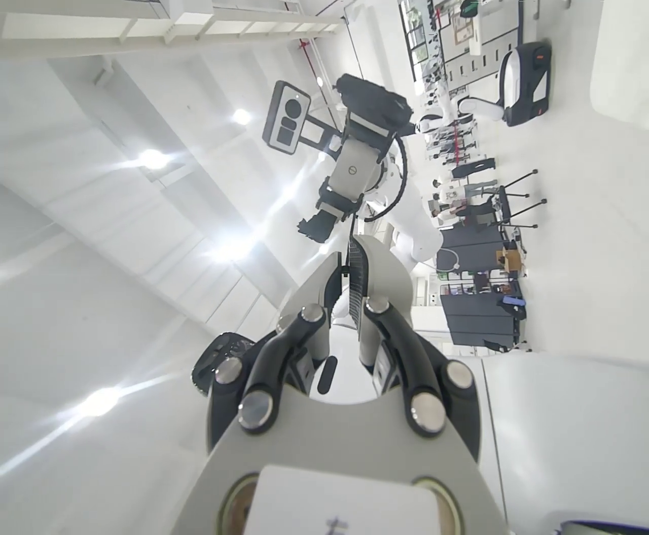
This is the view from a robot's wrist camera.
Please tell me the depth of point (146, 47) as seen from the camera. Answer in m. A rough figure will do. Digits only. 3.7
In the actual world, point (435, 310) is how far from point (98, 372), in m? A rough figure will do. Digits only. 6.5
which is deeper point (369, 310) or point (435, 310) point (435, 310)
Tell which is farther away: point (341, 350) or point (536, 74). point (536, 74)
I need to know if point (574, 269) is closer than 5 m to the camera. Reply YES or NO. YES
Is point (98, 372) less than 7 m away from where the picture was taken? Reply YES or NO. YES
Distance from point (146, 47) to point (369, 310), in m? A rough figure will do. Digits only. 5.9
